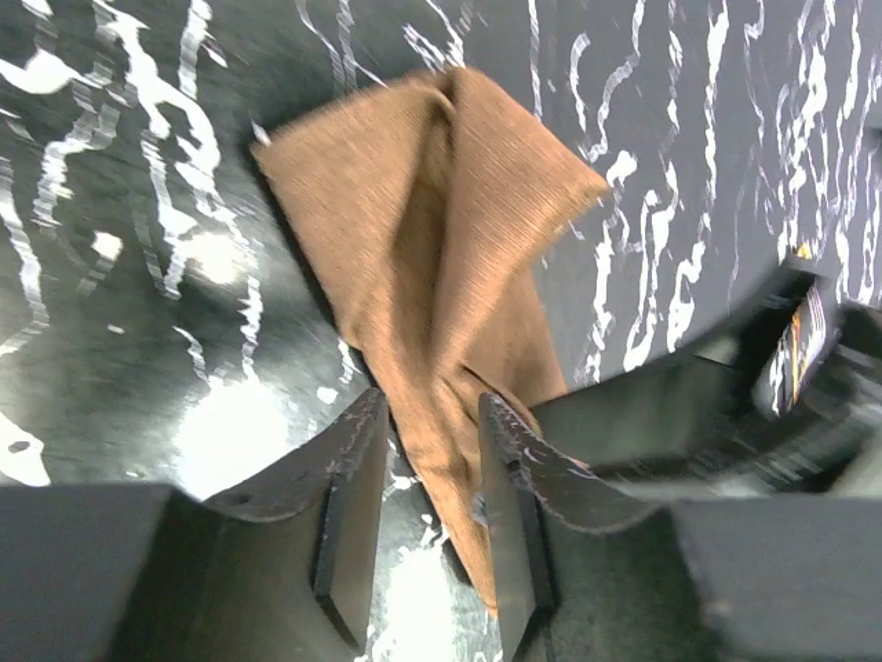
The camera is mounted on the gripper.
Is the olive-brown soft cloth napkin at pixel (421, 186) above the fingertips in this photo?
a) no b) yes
b
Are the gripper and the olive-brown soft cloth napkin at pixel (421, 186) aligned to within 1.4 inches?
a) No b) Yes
b
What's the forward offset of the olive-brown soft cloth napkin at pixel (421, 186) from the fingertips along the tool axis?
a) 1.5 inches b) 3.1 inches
b
